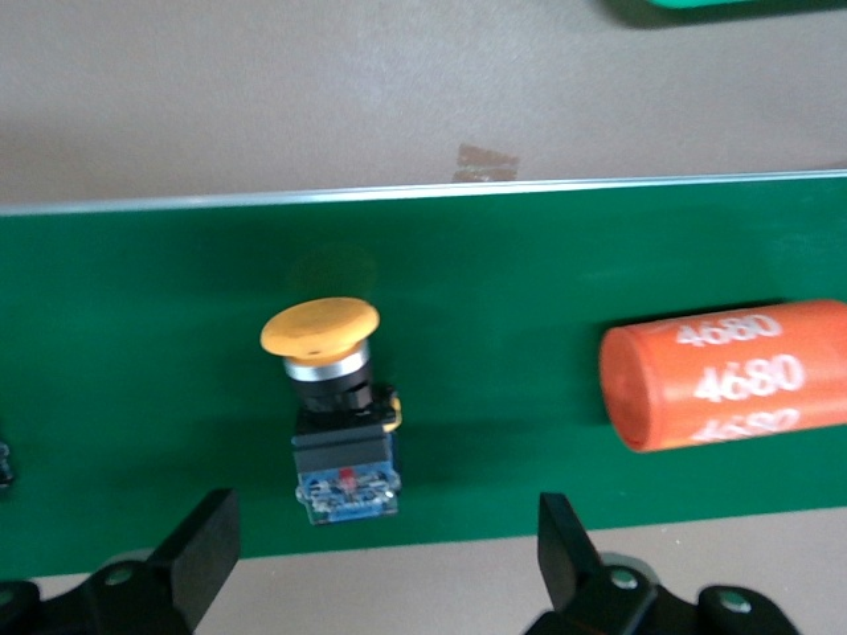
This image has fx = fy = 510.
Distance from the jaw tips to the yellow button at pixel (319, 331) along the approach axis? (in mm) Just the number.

13

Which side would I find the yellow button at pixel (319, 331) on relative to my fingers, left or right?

left

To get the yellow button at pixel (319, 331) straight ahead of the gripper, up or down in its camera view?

up

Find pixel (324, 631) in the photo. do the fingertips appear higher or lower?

higher

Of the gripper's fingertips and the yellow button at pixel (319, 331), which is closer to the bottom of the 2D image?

the gripper's fingertips

